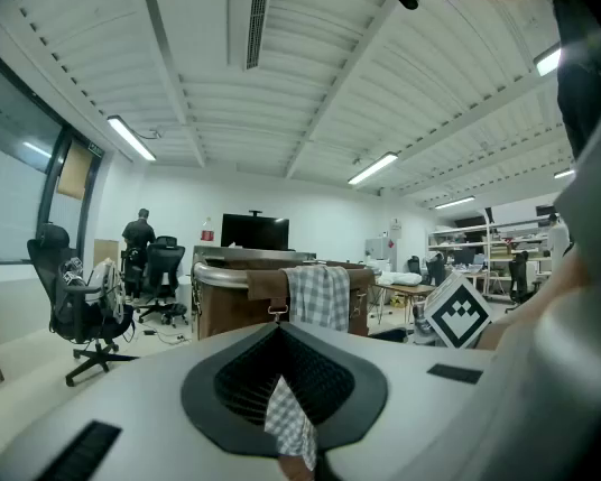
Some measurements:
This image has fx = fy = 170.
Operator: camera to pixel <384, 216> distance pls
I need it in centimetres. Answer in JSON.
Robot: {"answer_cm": 418.6}
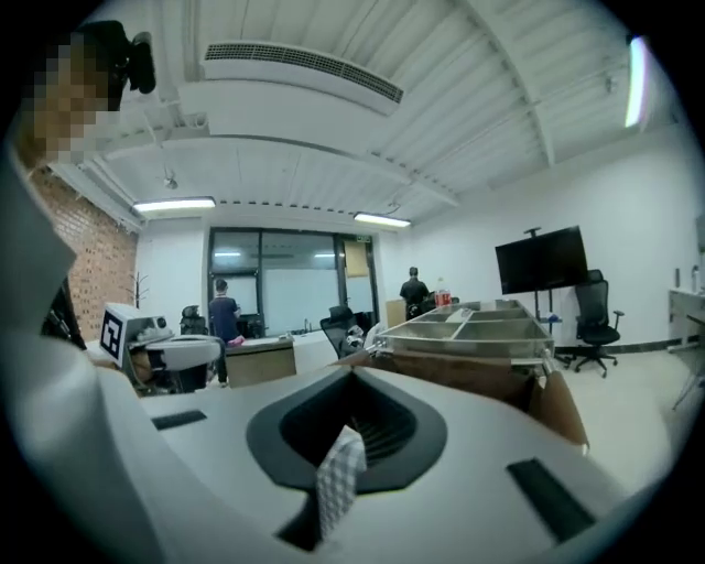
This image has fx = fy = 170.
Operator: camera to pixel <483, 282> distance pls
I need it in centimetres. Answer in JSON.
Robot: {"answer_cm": 247.0}
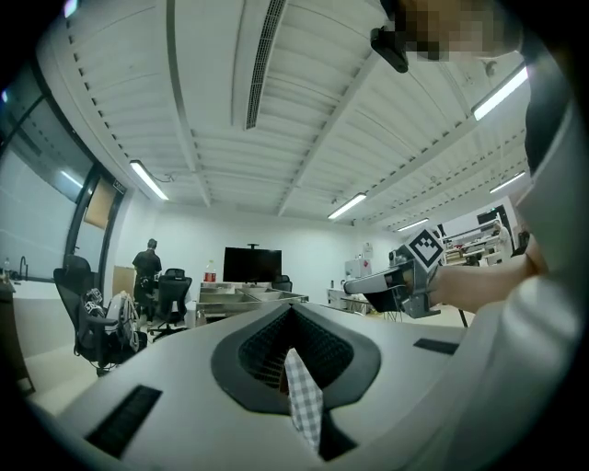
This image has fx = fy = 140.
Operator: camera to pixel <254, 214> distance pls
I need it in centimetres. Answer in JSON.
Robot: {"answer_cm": 349.3}
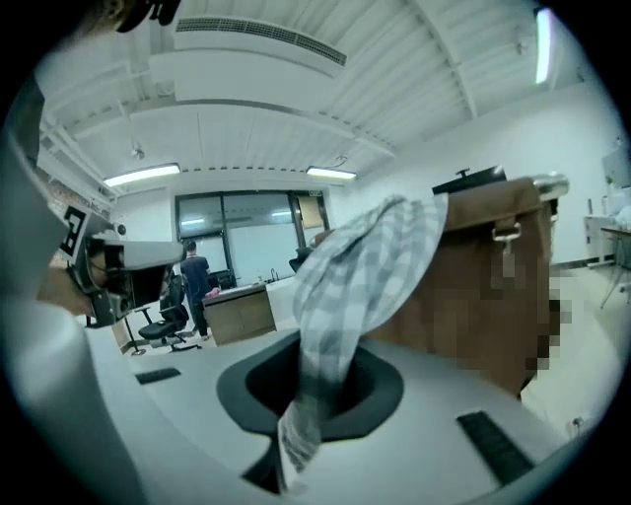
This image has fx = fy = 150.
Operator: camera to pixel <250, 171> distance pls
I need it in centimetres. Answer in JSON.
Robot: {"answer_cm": 270.2}
